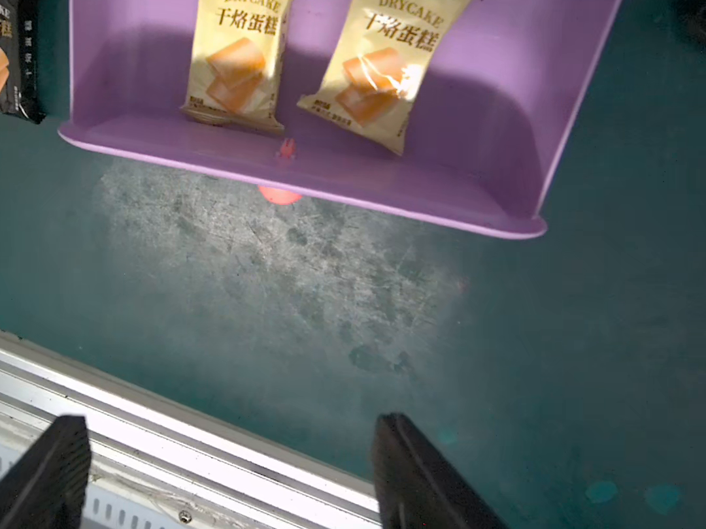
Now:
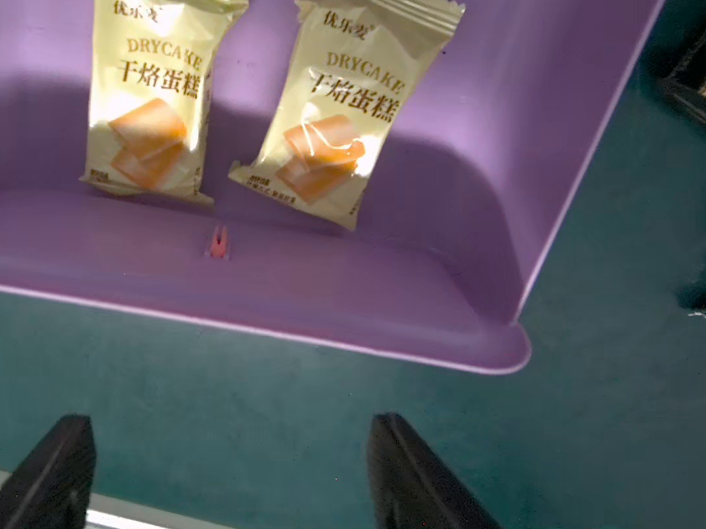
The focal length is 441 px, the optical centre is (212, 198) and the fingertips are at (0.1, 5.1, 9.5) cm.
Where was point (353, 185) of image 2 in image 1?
[399, 109]
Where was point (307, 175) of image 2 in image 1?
[361, 101]
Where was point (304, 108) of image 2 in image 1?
[360, 42]
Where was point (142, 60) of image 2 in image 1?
[235, 7]
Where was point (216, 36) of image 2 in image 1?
out of view
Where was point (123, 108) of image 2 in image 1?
[218, 46]
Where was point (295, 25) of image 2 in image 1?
out of view
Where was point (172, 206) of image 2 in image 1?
[252, 131]
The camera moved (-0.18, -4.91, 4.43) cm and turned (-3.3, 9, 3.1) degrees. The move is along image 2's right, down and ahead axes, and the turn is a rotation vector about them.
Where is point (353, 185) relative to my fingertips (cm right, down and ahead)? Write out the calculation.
Match in image 1: (399, 109)
Lens distortion: small
Corrected for the turn = (399, 109) rotated by (3.3, -9, -3.1) degrees = (318, 80)
Shift in y = 80 - 185 = -105 px
Pixels from centre = 80 - 198 = -118 px
Depth = (focal length · move down - pixels from centre · move ahead) / shift = (441 · (-4.91) - (-118) · 4.43) / (-105) = (-2165.31 - (-522.74)) / (-105) = -1642.57 / (-105) = 15.6 cm
Right of the camera = (x - centre x) · depth / focal length = (353 - 212) · 15.6 / 441 = 5.0 cm
Down from the camera = (y - centre y) · depth / focal length = (185 - 198) · 15.6 / 441 = -0.5 cm
From the fingertips = (right, down, depth) - fingertips = (5.0, -0.5, 15.6) - (0.1, 5.1, 9.5) = (4.9, -5.6, 6.1) cm
If I closed now, would that point be between the fingertips? no
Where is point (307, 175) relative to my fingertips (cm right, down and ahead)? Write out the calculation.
Match in image 1: (361, 101)
Lens distortion: small
Corrected for the turn = (361, 101) rotated by (3.3, -9, -3.1) degrees = (283, 72)
Shift in y = 72 - 175 = -103 px
Pixels from centre = 72 - 198 = -126 px
Depth = (focal length · move down - pixels from centre · move ahead) / shift = (441 · (-4.91) - (-126) · 4.43) / (-103) = (-2165.31 - (-558.18)) / (-103) = -1607.13 / (-103) = 15.6 cm
Right of the camera = (x - centre x) · depth / focal length = (307 - 212) · 15.6 / 441 = 3.4 cm
Down from the camera = (y - centre y) · depth / focal length = (175 - 198) · 15.6 / 441 = -0.8 cm
From the fingertips = (right, down, depth) - fingertips = (3.4, -0.8, 15.6) - (0.1, 5.1, 9.5) = (3.3, -5.9, 6.1) cm
If I closed now, would that point be between the fingertips? no
